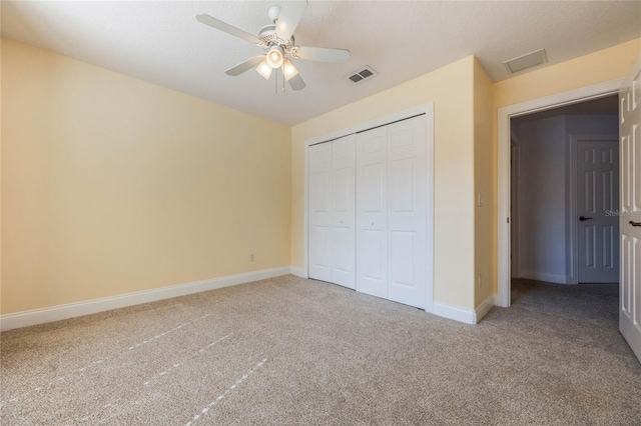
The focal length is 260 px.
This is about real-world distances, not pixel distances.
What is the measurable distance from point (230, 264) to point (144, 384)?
223 centimetres

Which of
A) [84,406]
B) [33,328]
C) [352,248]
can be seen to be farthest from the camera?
[352,248]

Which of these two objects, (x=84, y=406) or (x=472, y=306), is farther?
(x=472, y=306)

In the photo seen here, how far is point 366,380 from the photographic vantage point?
1.60 meters

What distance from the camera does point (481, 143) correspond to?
2.65 meters

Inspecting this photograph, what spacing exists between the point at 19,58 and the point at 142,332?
2.66m

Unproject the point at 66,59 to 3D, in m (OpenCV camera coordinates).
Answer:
(-2.47, -1.49, 2.55)

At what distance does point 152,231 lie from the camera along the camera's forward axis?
10.2ft

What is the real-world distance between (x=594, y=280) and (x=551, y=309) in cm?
189

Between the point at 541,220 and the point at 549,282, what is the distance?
0.95 metres

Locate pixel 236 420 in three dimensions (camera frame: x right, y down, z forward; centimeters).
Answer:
(-41, 103, 129)

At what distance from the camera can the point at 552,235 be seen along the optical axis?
406 centimetres

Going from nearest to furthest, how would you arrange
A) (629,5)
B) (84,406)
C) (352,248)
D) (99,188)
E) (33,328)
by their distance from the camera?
(84,406)
(629,5)
(33,328)
(99,188)
(352,248)

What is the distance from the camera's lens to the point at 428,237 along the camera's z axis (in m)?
2.75

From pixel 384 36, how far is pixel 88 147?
10.0ft

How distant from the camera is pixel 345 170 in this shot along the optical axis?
369cm

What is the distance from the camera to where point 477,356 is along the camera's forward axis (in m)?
1.87

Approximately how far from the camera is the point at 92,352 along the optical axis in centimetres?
193

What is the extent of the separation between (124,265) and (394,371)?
115 inches

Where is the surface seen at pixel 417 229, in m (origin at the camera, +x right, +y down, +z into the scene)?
(1.06, 0.18, 2.87)

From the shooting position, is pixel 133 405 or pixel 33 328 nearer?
pixel 133 405

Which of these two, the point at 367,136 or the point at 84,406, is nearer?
the point at 84,406

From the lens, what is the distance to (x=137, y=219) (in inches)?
118
